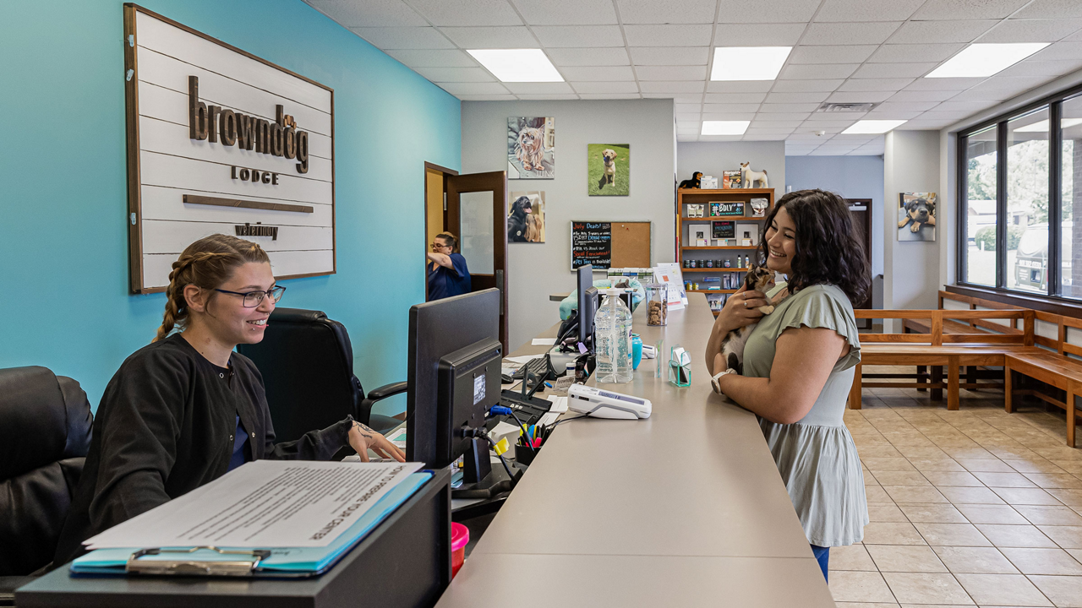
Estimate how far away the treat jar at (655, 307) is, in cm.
403.5
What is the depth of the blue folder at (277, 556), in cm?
59.8
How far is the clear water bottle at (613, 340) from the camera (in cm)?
247.3
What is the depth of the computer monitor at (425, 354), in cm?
139.0
